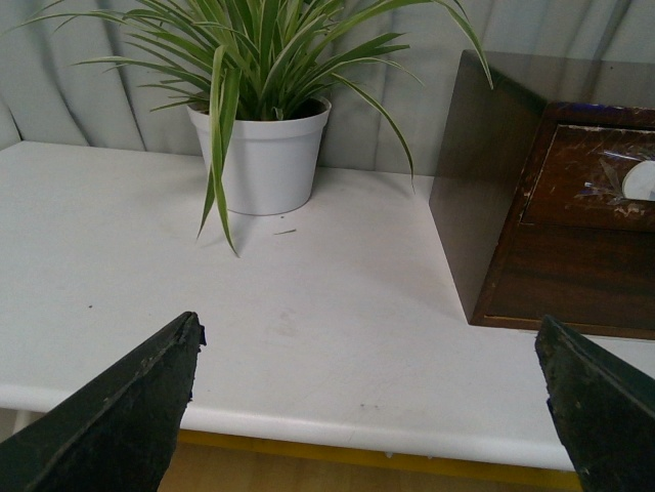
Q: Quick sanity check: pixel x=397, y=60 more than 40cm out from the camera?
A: yes
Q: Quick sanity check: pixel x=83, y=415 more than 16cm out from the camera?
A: no
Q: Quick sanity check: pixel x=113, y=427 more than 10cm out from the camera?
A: no
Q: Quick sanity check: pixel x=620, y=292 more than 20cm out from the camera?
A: yes
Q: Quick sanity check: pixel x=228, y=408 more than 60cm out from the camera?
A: no
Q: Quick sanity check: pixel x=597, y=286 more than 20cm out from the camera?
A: yes
